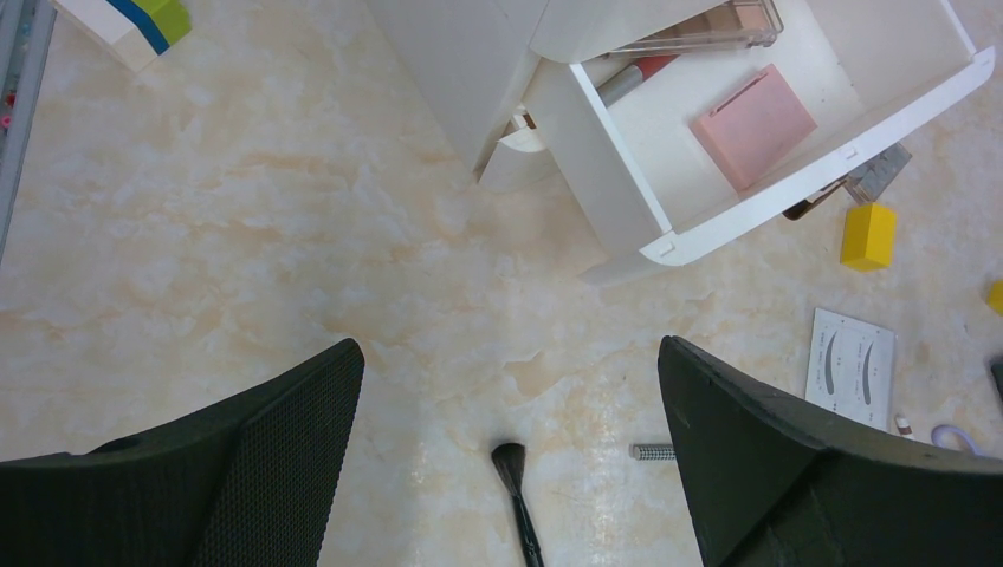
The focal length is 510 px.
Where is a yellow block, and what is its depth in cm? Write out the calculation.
Position in the image: (868, 236)
Edge pixels: (865, 270), (873, 203)
Span in pixels = sqrt((873 - 865)^2 + (270 - 203)^2) = 67 px
True span ≈ 5.6 cm
Distance from the camera = focal length * true span / span in pixels = 510 * 5.6 / 67 = 42.6 cm
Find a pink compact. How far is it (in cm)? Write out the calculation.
Position in the image: (761, 123)
Edge pixels: (731, 96), (779, 160)
Span in pixels = sqrt((779 - 731)^2 + (160 - 96)^2) = 80 px
True span ≈ 4.9 cm
Distance from the camera = focal length * true span / span in pixels = 510 * 4.9 / 80 = 31.2 cm
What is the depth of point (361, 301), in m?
0.34
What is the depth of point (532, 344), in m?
0.36
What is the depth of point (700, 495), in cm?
11.6
